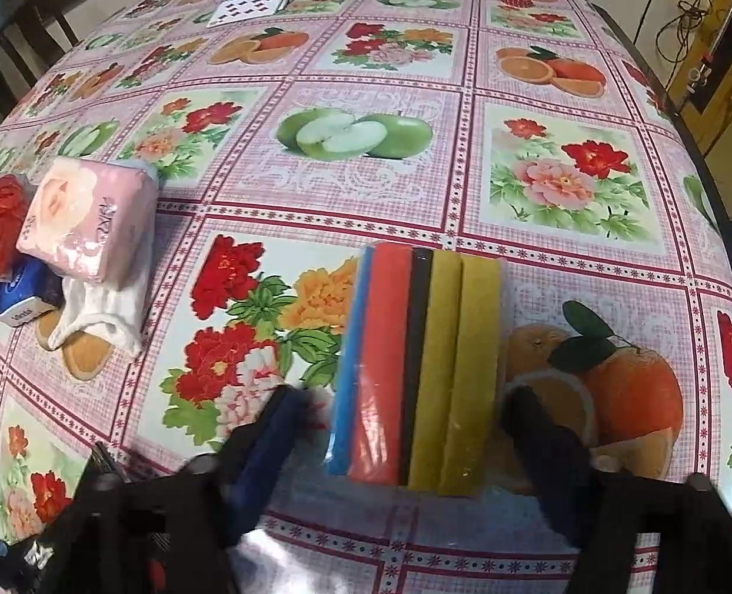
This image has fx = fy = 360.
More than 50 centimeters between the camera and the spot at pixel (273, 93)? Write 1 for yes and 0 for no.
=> 0
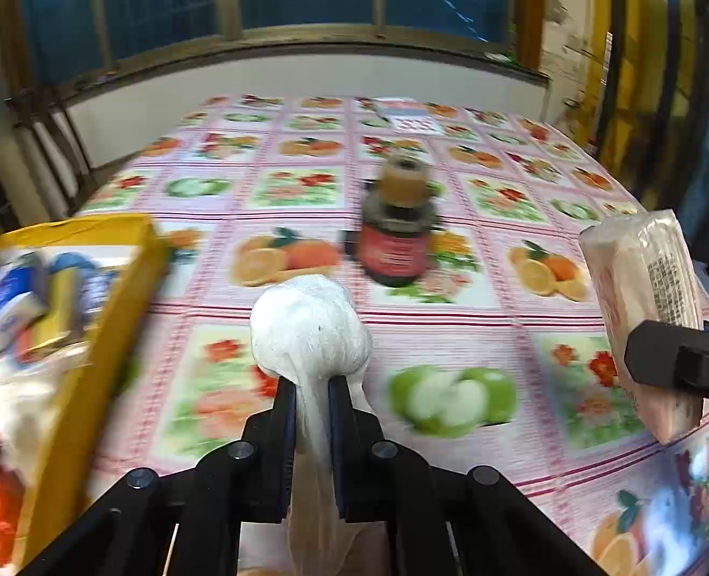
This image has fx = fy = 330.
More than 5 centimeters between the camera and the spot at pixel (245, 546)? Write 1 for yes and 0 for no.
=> 1
